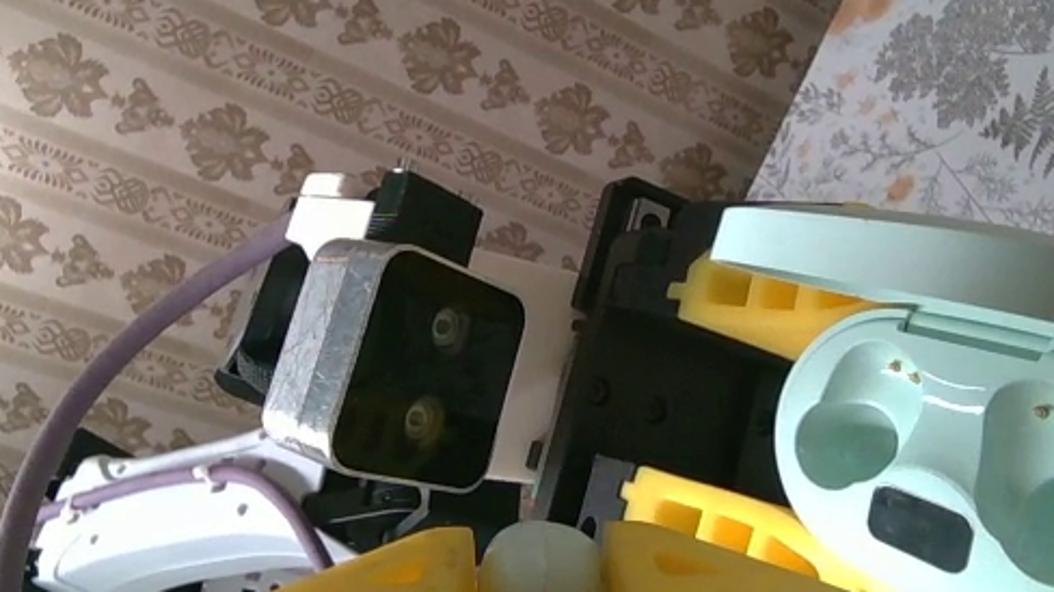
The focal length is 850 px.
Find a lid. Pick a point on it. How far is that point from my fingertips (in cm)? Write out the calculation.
Where the fingertips would meet: pixel (539, 562), depth ~ 9.3 cm
Lid: pixel (1020, 279), depth ~ 8.6 cm
Ahead = object depth - fingertip depth = 8.6 - 9.3 = -0.7 cm
Right of the fingertips ~ 4.9 cm
Down from the fingertips ~ -3.2 cm
Total distance = sqrt(ahead**2 + right**2 + down**2) = sqrt((-0.7)**2 + 4.9**2 + (-3.2)**2) = 5.9 cm
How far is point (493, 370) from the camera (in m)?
0.169
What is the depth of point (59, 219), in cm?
69.6
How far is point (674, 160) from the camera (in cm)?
81.6
